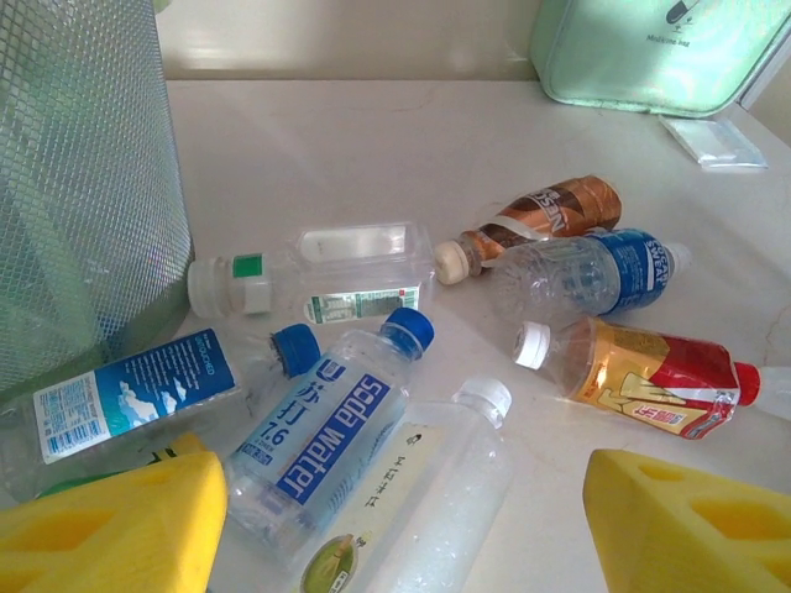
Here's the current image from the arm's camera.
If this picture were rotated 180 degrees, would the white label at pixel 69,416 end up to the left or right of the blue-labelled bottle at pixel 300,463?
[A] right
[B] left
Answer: A
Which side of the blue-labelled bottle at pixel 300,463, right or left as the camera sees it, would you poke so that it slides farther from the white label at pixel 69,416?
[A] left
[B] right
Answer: A
